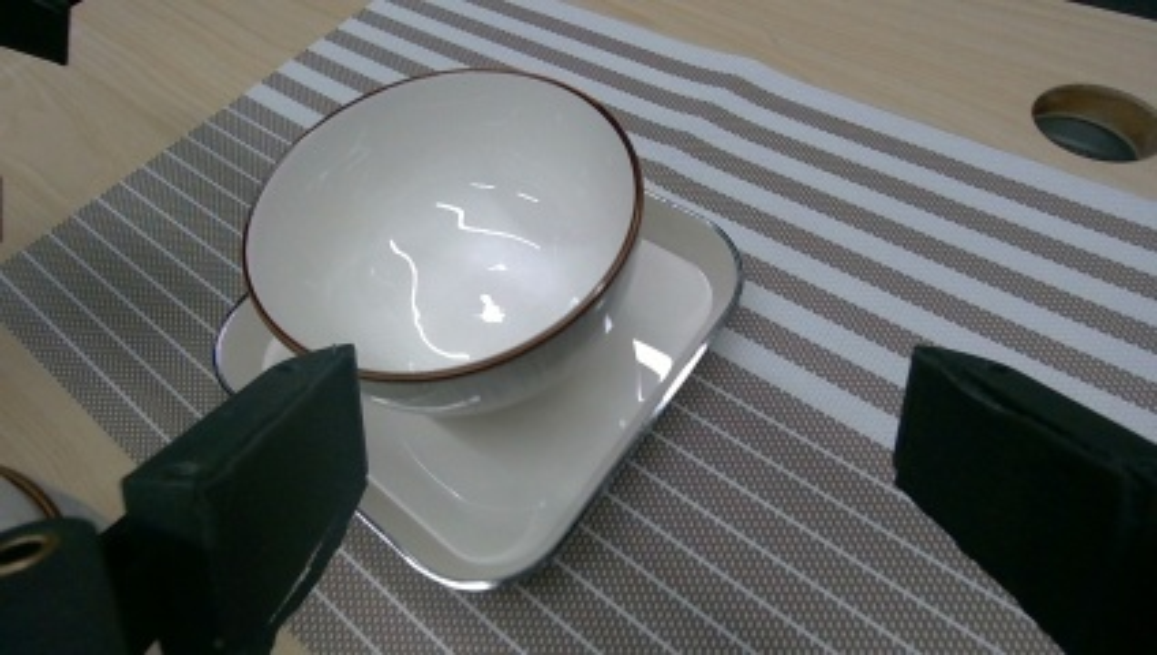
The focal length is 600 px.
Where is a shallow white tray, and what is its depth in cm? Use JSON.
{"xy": [487, 481], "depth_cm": 19.4}
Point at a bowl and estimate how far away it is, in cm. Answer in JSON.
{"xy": [440, 165], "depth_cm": 20.6}
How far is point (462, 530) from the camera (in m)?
0.186
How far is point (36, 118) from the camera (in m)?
0.326
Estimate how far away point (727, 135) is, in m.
0.269
